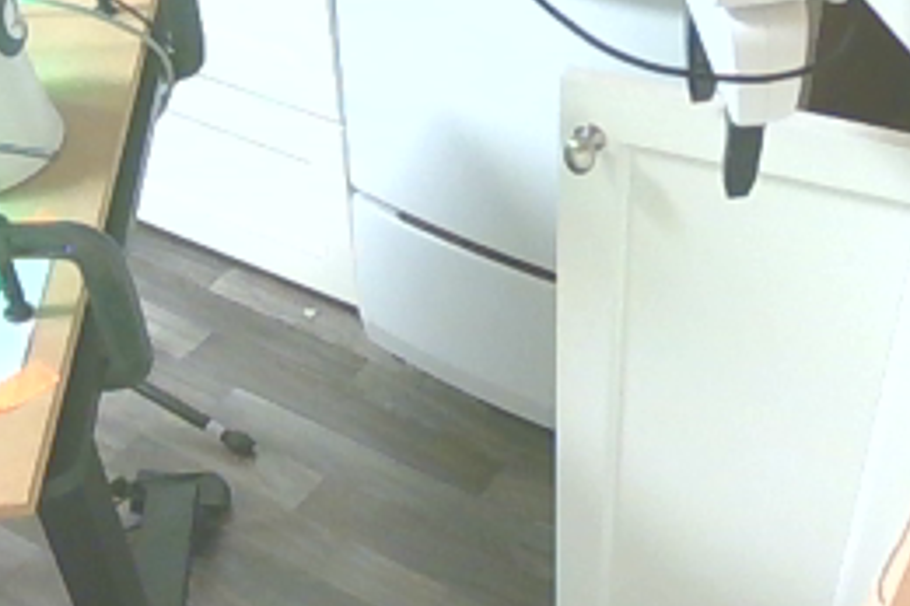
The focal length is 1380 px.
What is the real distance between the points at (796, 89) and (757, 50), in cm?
3.8
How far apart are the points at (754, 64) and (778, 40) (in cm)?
1.9
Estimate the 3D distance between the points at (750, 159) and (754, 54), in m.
0.131
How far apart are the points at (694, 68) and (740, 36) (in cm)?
18.3
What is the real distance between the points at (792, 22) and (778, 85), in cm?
3.9
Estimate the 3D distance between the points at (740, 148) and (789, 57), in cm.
11.4
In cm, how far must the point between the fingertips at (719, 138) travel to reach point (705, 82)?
4.3
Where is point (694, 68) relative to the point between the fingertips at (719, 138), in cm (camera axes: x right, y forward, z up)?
-1.7, 0.5, 4.9
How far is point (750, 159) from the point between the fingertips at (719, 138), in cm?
5.9
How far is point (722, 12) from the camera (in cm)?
77.3
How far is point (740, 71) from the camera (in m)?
0.782
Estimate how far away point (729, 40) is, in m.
0.773
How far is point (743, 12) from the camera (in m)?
0.771
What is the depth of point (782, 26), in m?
0.773
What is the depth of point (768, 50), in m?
0.777
